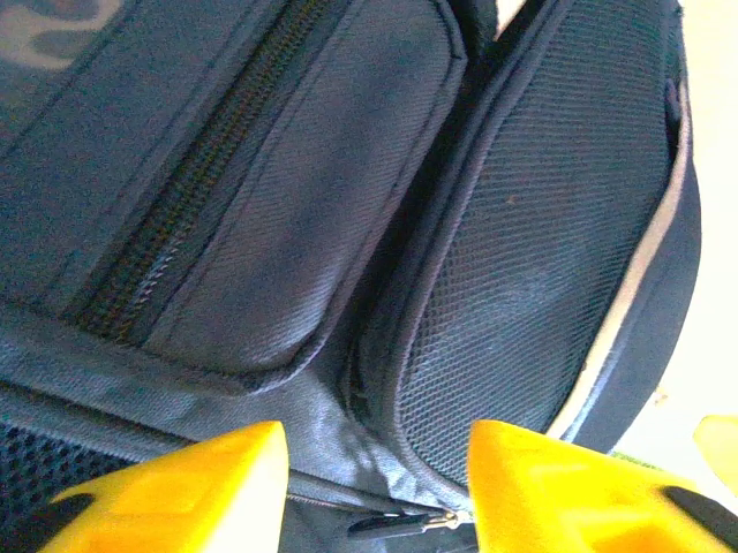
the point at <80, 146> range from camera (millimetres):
94
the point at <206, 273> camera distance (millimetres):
108
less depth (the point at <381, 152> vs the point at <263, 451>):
point at <263, 451>
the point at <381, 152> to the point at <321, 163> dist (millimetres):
19
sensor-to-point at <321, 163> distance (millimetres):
125
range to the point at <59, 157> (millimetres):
92
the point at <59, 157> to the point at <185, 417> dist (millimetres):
65
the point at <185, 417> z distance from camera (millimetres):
111
